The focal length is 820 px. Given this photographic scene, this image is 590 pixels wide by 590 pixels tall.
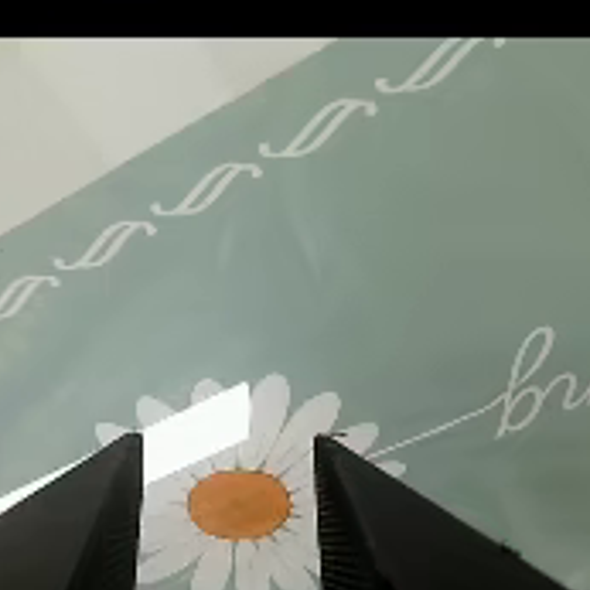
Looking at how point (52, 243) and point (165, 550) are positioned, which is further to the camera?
point (165, 550)

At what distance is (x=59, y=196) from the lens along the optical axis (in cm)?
22.9

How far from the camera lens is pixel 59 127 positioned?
0.218m

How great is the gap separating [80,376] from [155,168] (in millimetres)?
78

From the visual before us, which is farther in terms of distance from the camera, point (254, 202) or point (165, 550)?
point (165, 550)

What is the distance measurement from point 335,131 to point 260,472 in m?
0.127

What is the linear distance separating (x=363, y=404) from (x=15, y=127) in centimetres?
13.8

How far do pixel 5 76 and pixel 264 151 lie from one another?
0.231 feet

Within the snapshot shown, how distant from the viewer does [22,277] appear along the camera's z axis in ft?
0.795

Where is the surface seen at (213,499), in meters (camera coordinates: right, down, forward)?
(-0.030, 0.074, 0.293)

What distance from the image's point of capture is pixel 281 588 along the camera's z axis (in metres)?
0.319

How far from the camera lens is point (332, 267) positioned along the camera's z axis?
9.63 inches

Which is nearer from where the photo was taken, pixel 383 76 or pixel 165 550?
pixel 383 76

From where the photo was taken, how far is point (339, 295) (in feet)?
0.818

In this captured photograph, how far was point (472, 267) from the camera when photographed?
24.6 centimetres

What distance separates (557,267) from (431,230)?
0.132 ft

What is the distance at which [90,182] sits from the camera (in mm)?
227

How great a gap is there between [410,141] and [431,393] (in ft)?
0.288

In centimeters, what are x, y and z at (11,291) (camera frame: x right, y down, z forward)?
(-8.6, -0.1, 24.5)

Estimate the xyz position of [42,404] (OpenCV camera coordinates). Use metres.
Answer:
(-0.084, 0.036, 0.268)

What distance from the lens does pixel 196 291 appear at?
247 millimetres
